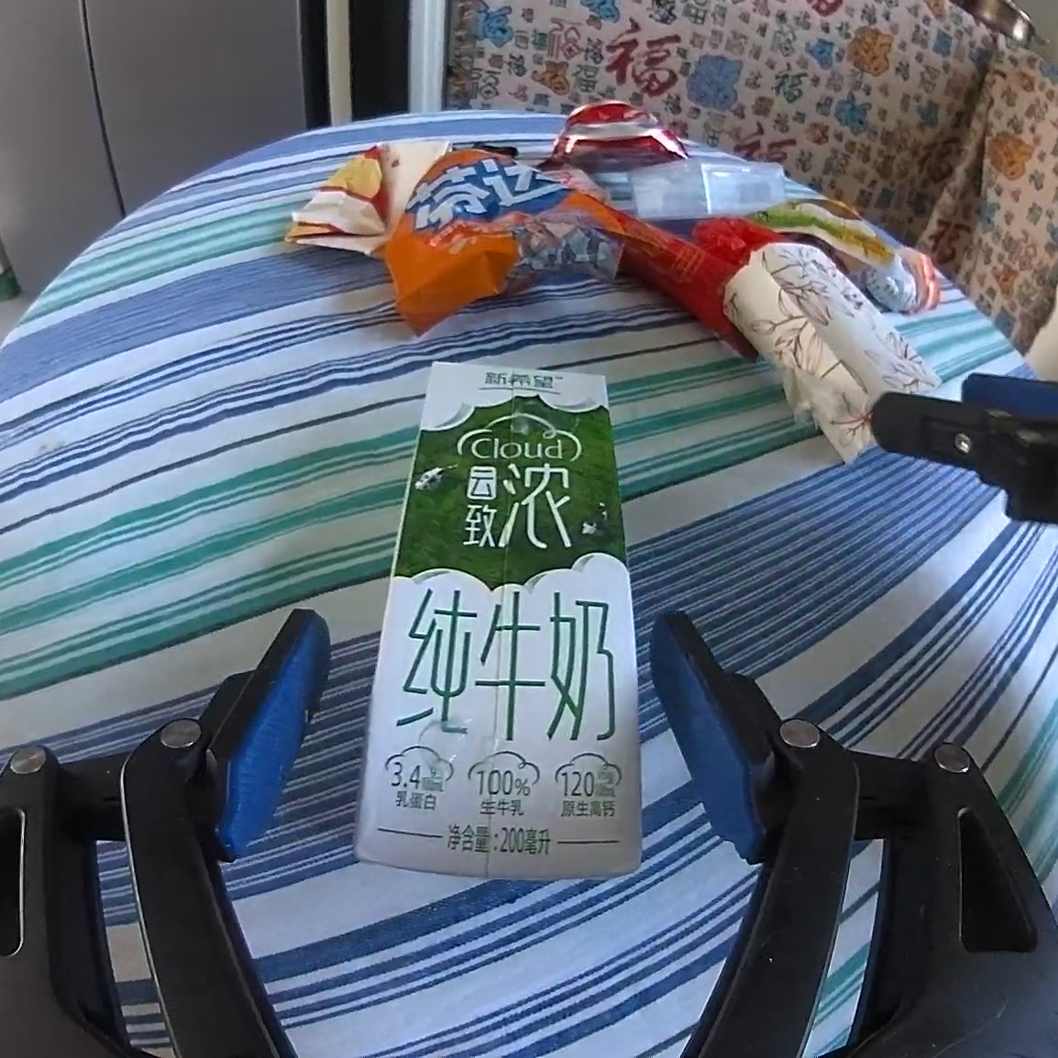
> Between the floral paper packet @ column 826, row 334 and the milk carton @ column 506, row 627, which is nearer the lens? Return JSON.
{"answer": "milk carton"}
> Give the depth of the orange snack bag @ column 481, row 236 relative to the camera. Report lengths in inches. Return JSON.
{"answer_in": 7.4}
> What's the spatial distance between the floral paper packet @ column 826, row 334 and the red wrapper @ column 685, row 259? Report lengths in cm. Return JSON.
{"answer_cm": 8.1}
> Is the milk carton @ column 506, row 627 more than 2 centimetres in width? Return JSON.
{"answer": true}
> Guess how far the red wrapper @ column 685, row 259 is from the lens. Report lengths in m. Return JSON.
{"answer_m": 0.227}
